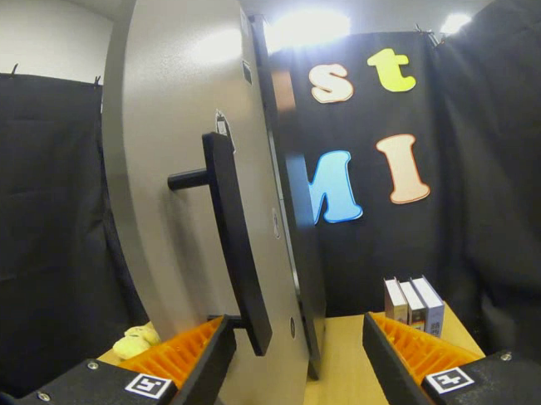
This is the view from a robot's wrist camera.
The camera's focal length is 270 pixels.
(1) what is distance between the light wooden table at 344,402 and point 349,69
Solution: 1297 millimetres.
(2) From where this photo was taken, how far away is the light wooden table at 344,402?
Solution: 402 millimetres.
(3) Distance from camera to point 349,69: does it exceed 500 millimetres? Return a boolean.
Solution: True
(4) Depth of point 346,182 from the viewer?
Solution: 1017 millimetres.
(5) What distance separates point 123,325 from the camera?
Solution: 994 millimetres.
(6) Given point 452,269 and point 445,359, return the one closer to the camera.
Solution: Point 445,359.
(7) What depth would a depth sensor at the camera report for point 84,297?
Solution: 899 millimetres.
